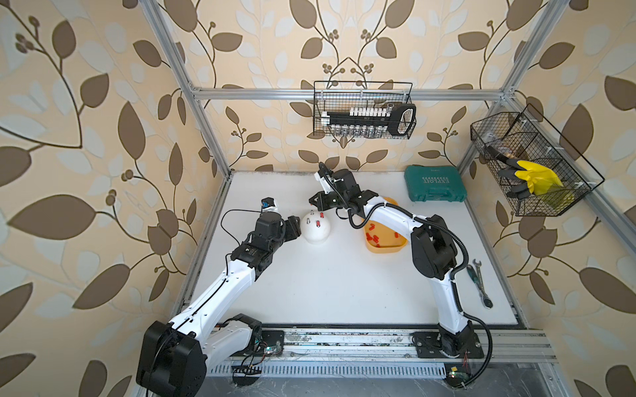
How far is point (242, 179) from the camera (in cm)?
121.8
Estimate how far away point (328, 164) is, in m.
1.229
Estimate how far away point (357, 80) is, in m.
0.914
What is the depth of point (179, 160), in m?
0.912
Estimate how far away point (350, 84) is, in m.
0.924
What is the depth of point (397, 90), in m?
0.936
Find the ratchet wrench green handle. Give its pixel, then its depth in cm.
(474, 272), 89.3 cm
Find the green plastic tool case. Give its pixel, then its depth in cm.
(425, 183), 112.5 cm
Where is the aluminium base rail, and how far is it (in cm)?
(303, 353), 73.7 cm
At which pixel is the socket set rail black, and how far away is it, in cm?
(399, 119), 85.6 cm
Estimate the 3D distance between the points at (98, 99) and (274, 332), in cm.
78.9
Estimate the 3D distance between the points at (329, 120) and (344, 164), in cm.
41.3
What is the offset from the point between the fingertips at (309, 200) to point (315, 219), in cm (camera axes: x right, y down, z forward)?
2.4, 7.1, -2.6
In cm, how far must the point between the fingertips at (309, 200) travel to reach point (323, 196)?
10.7
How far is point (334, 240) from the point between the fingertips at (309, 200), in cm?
20.1
